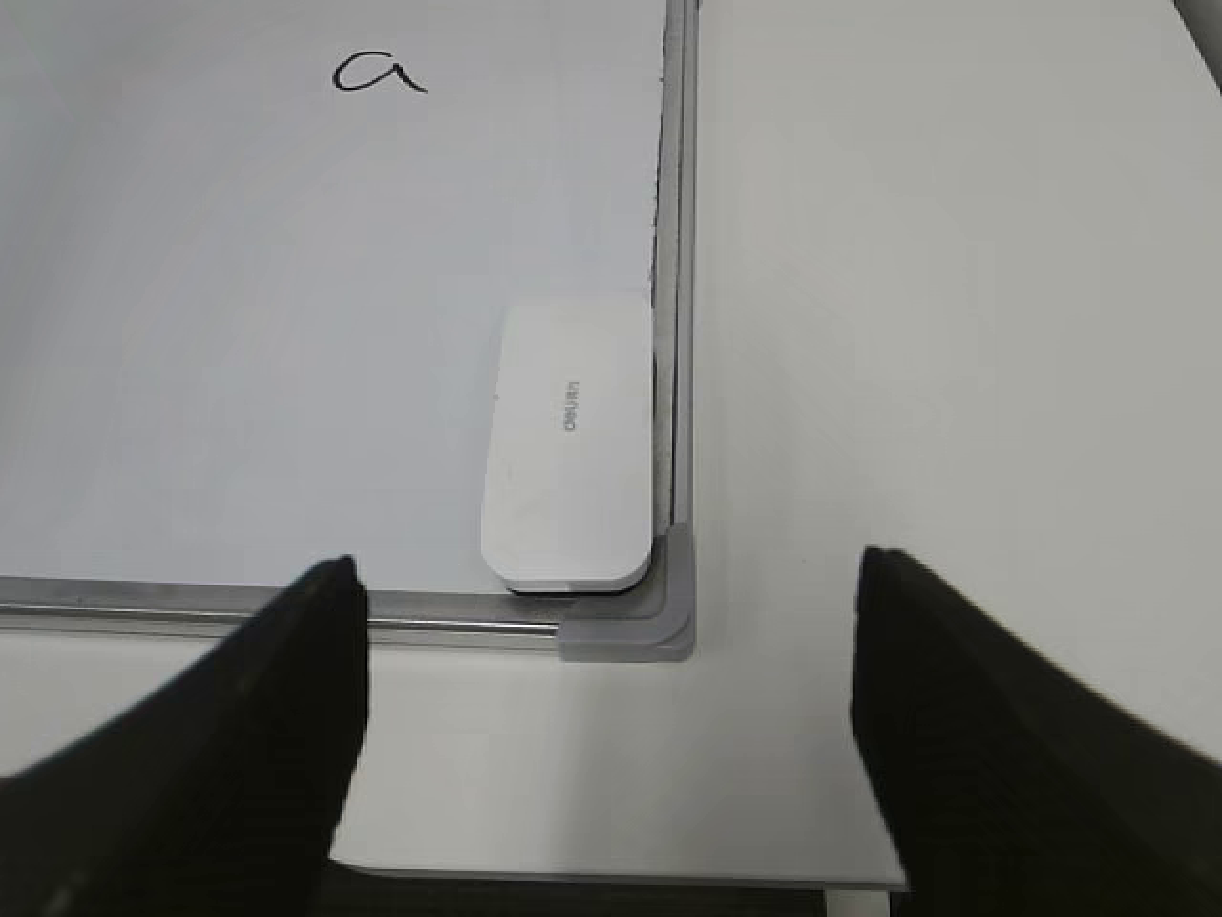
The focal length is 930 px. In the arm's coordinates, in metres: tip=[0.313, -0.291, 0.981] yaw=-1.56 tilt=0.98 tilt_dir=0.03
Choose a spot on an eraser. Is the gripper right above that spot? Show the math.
Eraser: at (569, 446)
Spot straight below the gripper: (619, 855)
Error right in the picture ~ -0.015 m
Error up in the picture ~ 0.135 m
Picture right, in the arm's axes = (cos(yaw), sin(yaw)) = (cos(-1.56), sin(-1.56)) = (0.011, -1.000)
Picture up, in the arm's axes = (-sin(yaw), cos(yaw)) = (1.000, 0.011)
Move = error right * picture right + error up * picture up = -0.015 * (0.011, -1.000) + 0.135 * (1.000, 0.011) = (0.135, 0.016) m
Goal = tip + move = (0.313, -0.291) + (0.135, 0.016) = (0.448, -0.275) m
Length of the move = sqrt(0.135**2 + 0.016**2) = 0.136 m
Lined up (within 0.02 m)? 0.136 >= 0.02, so no
